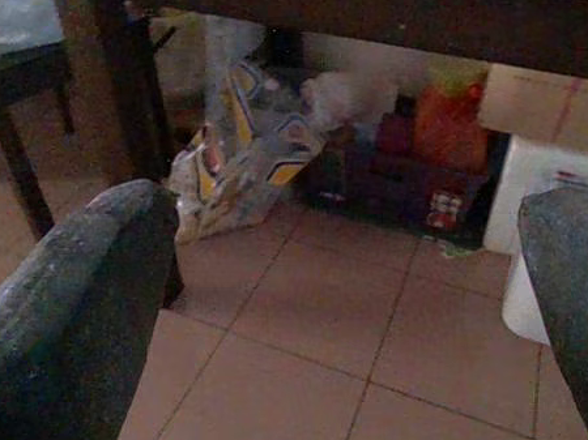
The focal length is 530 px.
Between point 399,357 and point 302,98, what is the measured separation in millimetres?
562

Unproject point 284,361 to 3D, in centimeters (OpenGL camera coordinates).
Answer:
(-1.6, -25.2, -96.3)

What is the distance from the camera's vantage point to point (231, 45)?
113.2 cm

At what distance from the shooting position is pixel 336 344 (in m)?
0.985

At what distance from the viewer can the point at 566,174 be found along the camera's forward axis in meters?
0.938

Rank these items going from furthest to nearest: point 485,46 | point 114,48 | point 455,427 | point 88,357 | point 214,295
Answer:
point 214,295 → point 455,427 → point 114,48 → point 485,46 → point 88,357

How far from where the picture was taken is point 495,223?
3.602 ft

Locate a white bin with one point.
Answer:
(524, 300)

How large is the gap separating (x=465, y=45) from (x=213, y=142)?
76.7 cm

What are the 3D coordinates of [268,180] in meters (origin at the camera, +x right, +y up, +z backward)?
(-0.051, 0.081, -1.084)

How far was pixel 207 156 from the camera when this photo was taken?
1.191 metres

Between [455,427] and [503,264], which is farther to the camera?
[503,264]

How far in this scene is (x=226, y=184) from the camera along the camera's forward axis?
3.672 feet

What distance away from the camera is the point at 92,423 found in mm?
69

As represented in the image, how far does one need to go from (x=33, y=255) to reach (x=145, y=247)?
1.6cm

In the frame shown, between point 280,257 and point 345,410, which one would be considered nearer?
point 345,410

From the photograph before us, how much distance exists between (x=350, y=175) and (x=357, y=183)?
0.024m

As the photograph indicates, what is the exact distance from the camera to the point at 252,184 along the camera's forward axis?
110.4 cm
